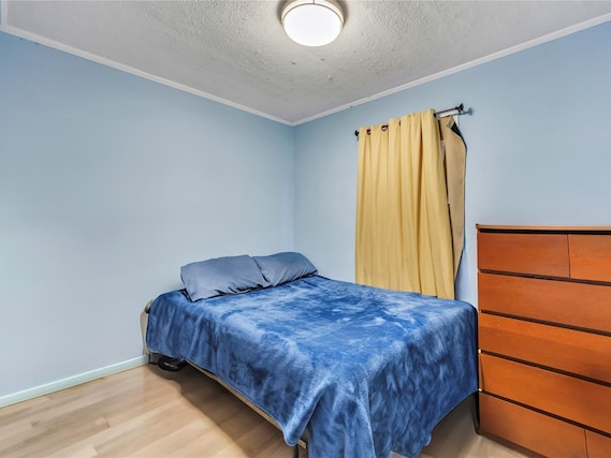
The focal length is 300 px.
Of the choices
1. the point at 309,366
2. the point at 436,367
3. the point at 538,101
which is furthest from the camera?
the point at 538,101

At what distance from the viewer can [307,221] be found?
11.4 ft

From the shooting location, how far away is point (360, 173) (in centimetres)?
282

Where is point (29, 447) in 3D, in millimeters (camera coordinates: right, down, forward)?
(-1467, 1169, 1638)

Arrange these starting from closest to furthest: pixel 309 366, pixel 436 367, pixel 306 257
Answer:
pixel 309 366, pixel 436 367, pixel 306 257

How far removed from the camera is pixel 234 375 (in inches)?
66.6

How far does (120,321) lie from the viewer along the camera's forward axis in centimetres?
244

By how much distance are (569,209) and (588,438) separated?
1.24 m

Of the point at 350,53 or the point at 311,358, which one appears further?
the point at 350,53

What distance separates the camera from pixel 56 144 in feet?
7.06

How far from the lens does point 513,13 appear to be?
1.66 meters

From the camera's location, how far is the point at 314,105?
307 centimetres

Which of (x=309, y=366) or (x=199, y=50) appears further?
(x=199, y=50)

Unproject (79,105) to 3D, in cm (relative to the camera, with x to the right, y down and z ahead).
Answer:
(-165, -91, 224)

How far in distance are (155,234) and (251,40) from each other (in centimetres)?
172

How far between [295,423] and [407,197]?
1.85 metres

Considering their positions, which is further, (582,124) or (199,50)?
(199,50)

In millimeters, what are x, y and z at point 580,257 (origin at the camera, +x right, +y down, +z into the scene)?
(1345, 142, 1391)

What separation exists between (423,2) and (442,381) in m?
2.08

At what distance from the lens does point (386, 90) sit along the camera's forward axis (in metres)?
2.69

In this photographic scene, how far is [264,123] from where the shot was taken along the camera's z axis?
3.39 metres

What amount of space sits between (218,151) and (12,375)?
2261 millimetres

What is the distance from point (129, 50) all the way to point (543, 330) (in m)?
3.16
